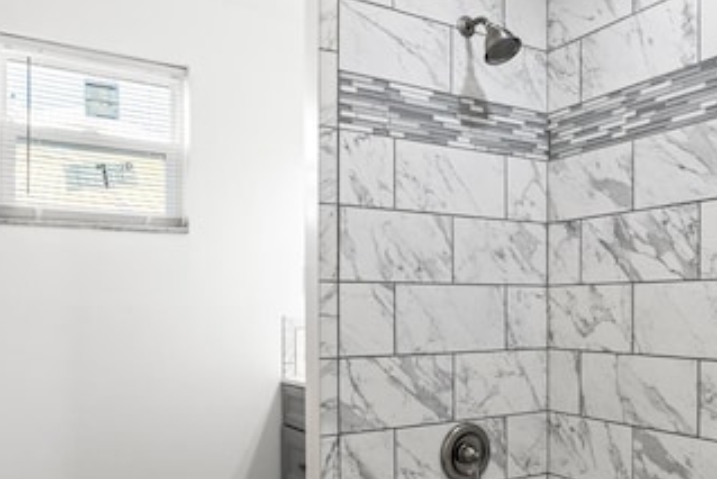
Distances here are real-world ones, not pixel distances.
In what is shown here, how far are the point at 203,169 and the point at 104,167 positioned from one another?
1.25 ft

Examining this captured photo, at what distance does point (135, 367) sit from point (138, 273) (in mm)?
381

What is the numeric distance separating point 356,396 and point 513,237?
747 millimetres

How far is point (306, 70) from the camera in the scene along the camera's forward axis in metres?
1.96

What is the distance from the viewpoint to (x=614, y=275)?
1.91 metres

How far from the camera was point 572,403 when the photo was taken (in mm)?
2012

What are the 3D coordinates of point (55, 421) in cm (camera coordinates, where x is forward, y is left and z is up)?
(247, 115, -70)

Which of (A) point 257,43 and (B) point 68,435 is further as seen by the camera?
(A) point 257,43

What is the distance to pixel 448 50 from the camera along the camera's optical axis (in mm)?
2089

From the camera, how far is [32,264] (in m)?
2.53

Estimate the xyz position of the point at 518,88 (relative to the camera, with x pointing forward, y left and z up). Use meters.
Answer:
(2.19, -0.53, 0.48)

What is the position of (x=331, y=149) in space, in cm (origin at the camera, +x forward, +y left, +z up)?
(187, 7, 24)

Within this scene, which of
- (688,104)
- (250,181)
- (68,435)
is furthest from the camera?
(250,181)

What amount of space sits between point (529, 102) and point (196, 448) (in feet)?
6.23

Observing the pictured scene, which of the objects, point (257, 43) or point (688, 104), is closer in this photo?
point (688, 104)

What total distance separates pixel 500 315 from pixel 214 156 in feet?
4.83

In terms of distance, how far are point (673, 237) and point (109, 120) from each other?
2.19 metres

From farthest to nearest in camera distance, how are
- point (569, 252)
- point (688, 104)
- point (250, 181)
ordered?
point (250, 181), point (569, 252), point (688, 104)

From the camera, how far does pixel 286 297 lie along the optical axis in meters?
2.96

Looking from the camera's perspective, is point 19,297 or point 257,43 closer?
point 19,297

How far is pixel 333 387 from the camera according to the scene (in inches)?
70.4

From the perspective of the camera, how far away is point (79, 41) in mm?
2727

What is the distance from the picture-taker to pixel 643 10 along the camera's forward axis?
1.94 m
